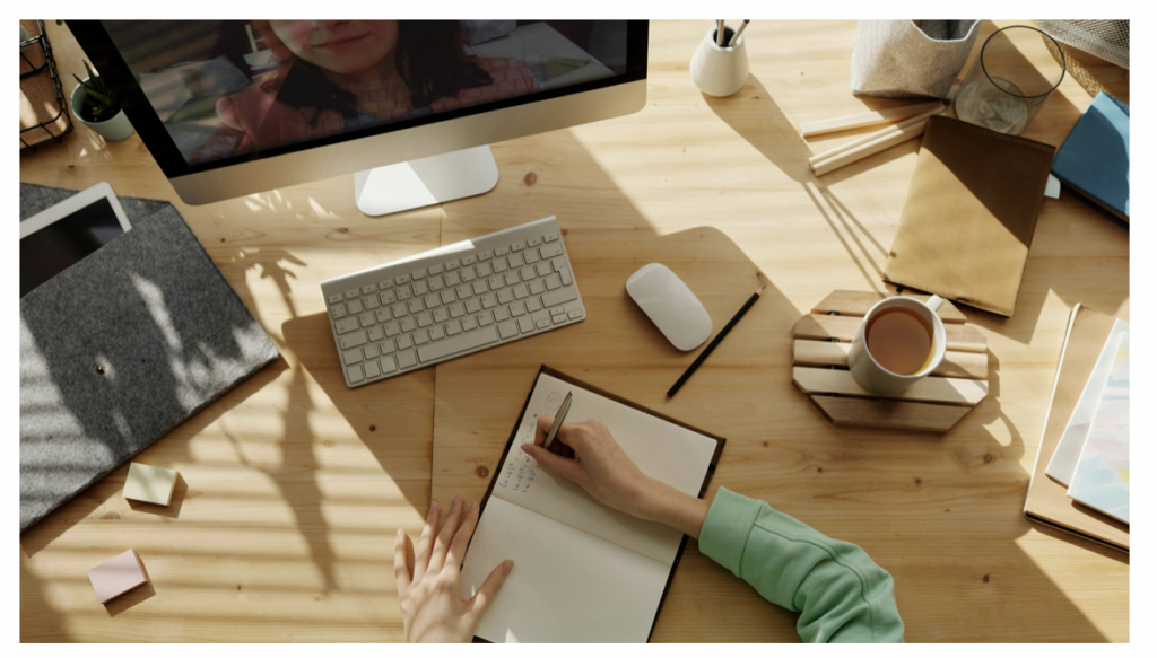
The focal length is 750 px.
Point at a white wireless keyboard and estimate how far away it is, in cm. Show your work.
Position in the image: (451, 300)
Edges: (333, 335), (570, 266)
Size in pixels = √((570 − 333)² + (335 − 266)²) = 247 px
True size ≈ 27.6 cm
Distance = focal length × true size ÷ size in pixels = 750 × 27.6 ÷ 247 = 83.8 cm
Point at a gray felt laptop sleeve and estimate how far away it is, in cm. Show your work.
Position in the image: (121, 350)
Edges: (19, 527), (193, 236)
Size in pixels = √((193 − 19)² + (527 − 236)²) = 339 px
True size ≈ 37.1 cm
Distance = focal length × true size ÷ size in pixels = 750 × 37.1 ÷ 339 = 82.1 cm
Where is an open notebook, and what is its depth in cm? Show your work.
Position in the image: (580, 531)
Edges: (522, 640), (642, 409)
Size in pixels = √((642 − 522)² + (640 − 409)²) = 260 px
True size ≈ 26.7 cm
Distance = focal length × true size ÷ size in pixels = 750 × 26.7 ÷ 260 = 77.0 cm
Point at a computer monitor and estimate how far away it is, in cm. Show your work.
Position in the image: (359, 95)
Edges: (119, 99), (642, 90)
Size in pixels = √((642 − 119)² + (99 − 90)²) = 523 px
True size ≈ 50.8 cm
Distance = focal length × true size ÷ size in pixels = 750 × 50.8 ÷ 523 = 72.8 cm
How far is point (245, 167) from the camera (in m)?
0.76
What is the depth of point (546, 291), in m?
0.86
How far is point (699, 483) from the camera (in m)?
0.79
